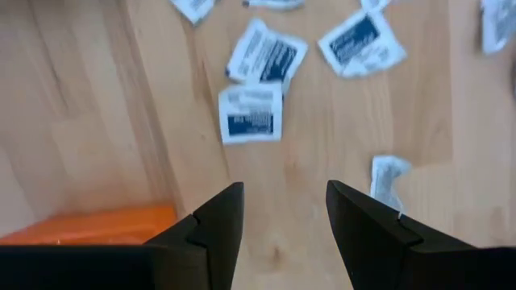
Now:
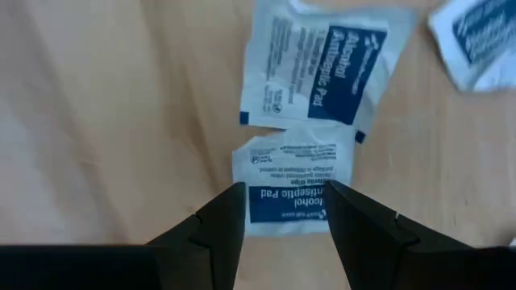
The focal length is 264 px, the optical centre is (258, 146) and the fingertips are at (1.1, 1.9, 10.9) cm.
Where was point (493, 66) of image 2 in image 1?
[349, 64]
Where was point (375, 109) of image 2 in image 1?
[290, 85]
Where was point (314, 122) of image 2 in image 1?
[263, 84]
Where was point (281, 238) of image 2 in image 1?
[247, 143]
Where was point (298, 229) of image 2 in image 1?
[255, 138]
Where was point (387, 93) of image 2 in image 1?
[298, 77]
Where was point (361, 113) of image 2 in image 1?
[284, 85]
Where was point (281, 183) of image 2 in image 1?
[245, 114]
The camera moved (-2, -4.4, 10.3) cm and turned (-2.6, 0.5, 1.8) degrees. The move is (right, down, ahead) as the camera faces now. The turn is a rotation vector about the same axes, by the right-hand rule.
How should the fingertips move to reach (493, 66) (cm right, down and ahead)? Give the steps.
In image 1: (349, 64)
Lens distortion: small
With the camera's turn undone = (349, 64) rotated by (2.6, -0.5, -1.8) degrees = (345, 48)
Disparity in x = 345 - 493 = -148 px
Pixels from centre = 345 - 258 = 87 px
Depth = (focal length * move right - pixels from centre * move ahead) / disparity = (264 * (-2) - 87 * 10.3) / (-148) = (-528 - 896.1) / (-148) = -1424.1 / (-148) = 9.6 cm
Right of the camera = (x - centre x) * depth / focal length = (493 - 258) * 9.6 / 264 = 8.5 cm
Down from the camera = (y - centre y) * depth / focal length = (66 - 146) * 9.6 / 264 = -2.9 cm
From the fingertips = (right, down, depth) - fingertips = (8.5, -2.9, 9.6) - (1.1, 1.9, 10.9) = (7.4, -4.8, -1.3) cm
Between the fingers? no
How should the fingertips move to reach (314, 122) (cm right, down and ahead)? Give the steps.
In image 1: (263, 84)
Lens distortion: small
With the camera's turn undone = (263, 84) rotated by (2.6, -0.5, -1.8) degrees = (259, 71)
Disparity in x = 259 - 314 = -55 px
Pixels from centre = 259 - 258 = 1 px
Depth = (focal length * move right - pixels from centre * move ahead) / disparity = (264 * (-2) - 1 * 10.3) / (-55) = (-528 - 10.3) / (-55) = -538.3 / (-55) = 9.8 cm
Right of the camera = (x - centre x) * depth / focal length = (314 - 258) * 9.8 / 264 = 2.1 cm
Down from the camera = (y - centre y) * depth / focal length = (122 - 146) * 9.8 / 264 = -0.9 cm
From the fingertips = (right, down, depth) - fingertips = (2.1, -0.9, 9.8) - (1.1, 1.9, 10.9) = (1.0, -2.8, -1.1) cm
Between the fingers? no
